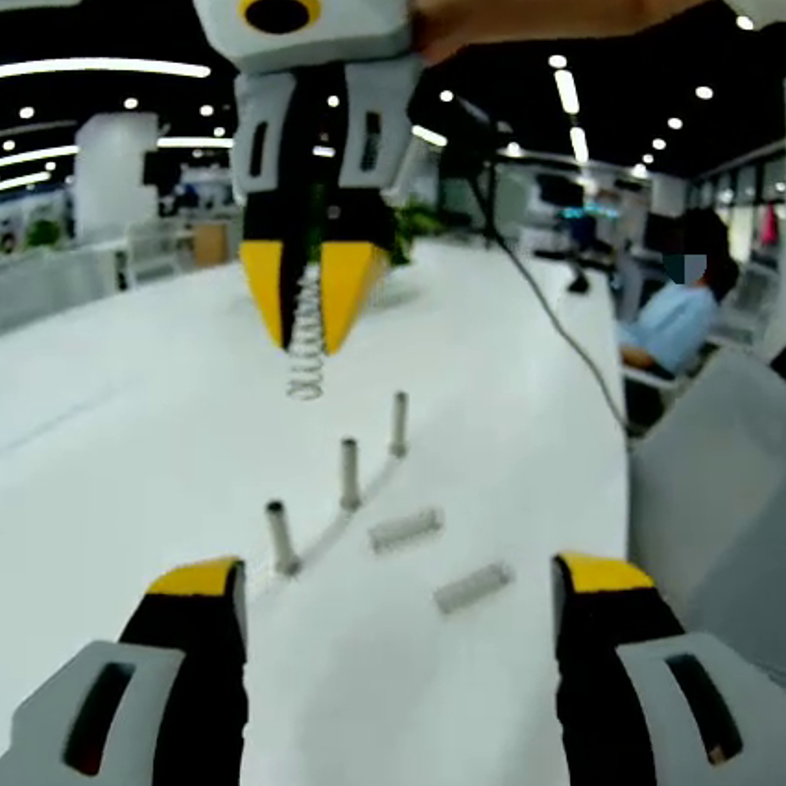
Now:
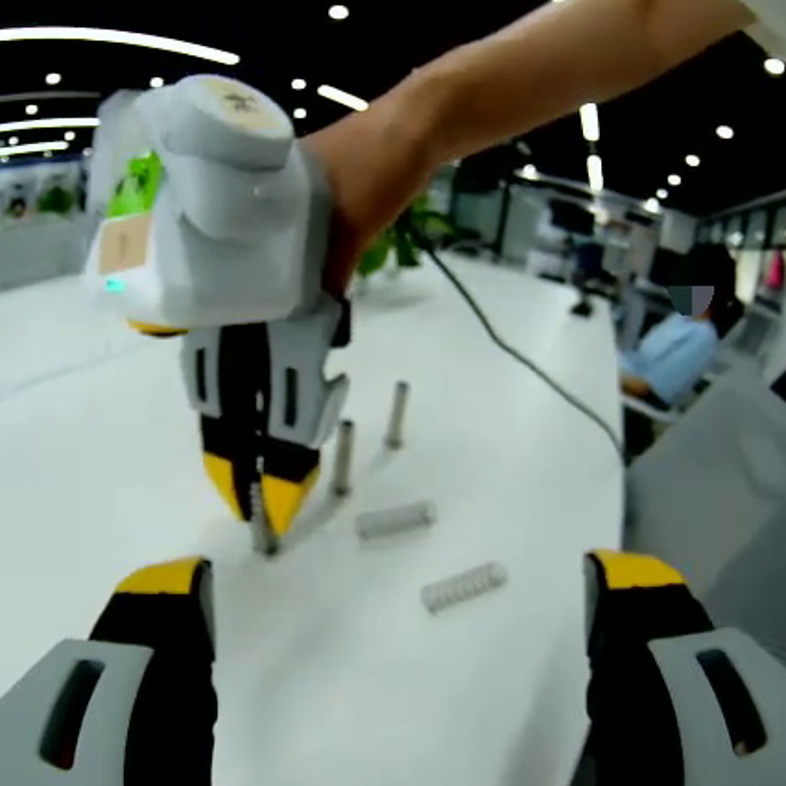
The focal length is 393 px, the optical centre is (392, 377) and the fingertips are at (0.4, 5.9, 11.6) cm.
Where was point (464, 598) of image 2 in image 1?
[475, 597]
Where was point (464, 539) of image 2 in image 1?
[471, 540]
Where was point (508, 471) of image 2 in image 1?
[511, 465]
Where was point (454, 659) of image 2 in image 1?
[468, 657]
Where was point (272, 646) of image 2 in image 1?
[298, 658]
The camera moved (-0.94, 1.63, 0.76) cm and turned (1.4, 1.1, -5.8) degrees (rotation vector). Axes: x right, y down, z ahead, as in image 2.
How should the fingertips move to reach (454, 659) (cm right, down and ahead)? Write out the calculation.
Same point in image 1: (468, 657)
Lens distortion: too large to triangulate
Estimated depth ≈ 16.3 cm
Right of the camera ≈ 3.2 cm
Down from the camera ≈ 14.5 cm
Offset = (right, down, depth) - fingertips = (3.2, 14.5, 16.3) - (0.4, 5.9, 11.6) = (2.8, 8.6, 4.7) cm
If I closed now, would that point be between the fingertips? no
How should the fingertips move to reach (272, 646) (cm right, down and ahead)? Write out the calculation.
Same point in image 1: (298, 658)
Lens distortion: too large to triangulate
Estimated depth ≈ 15.5 cm
Right of the camera ≈ -6.0 cm
Down from the camera ≈ 13.3 cm
Offset = (right, down, depth) - fingertips = (-6.0, 13.3, 15.5) - (0.4, 5.9, 11.6) = (-6.4, 7.4, 3.9) cm
If I closed now, would that point be between the fingertips? no
